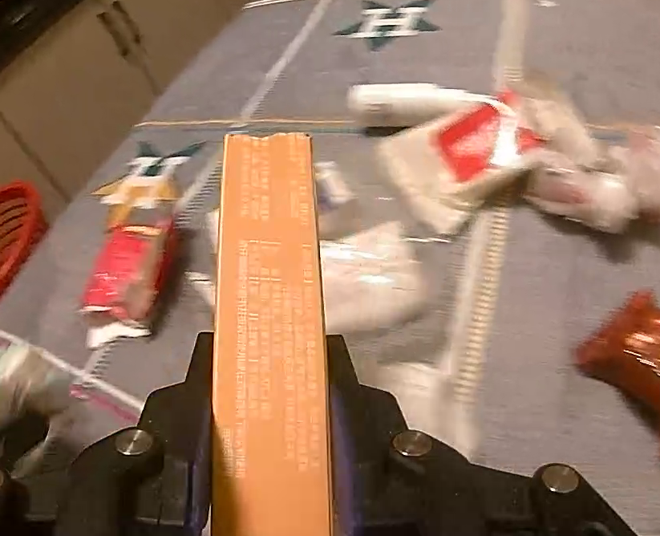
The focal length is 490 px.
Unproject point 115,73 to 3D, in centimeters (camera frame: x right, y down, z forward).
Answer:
(-51.5, -46.9, 104.2)

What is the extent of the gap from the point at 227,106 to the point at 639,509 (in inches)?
16.59

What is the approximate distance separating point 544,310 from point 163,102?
40.6cm

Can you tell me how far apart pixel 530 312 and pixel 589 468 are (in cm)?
8.3

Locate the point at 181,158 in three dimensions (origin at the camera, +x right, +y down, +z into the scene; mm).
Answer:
(-122, -90, 386)

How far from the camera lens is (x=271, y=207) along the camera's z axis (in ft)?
0.395

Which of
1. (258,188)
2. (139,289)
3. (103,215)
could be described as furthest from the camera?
(103,215)

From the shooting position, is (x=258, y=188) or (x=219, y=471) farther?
(x=258, y=188)

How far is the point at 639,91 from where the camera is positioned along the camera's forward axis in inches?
11.32

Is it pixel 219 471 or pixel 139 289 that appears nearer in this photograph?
pixel 219 471

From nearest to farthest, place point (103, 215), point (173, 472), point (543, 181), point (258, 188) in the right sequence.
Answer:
point (173, 472) → point (258, 188) → point (543, 181) → point (103, 215)

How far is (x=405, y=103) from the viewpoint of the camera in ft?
1.023

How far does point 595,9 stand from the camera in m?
0.359

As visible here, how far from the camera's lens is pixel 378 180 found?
31.1 cm

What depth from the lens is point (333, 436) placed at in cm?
9.3

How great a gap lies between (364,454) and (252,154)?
83 millimetres

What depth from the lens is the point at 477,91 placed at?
33.5cm

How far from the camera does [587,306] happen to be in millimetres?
220

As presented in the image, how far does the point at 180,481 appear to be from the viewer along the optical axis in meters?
0.072

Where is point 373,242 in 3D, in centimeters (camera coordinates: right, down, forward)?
(2.3, -1.3, 26.2)

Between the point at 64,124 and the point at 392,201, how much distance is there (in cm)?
94.2

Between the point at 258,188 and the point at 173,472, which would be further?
the point at 258,188

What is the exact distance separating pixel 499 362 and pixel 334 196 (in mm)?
121
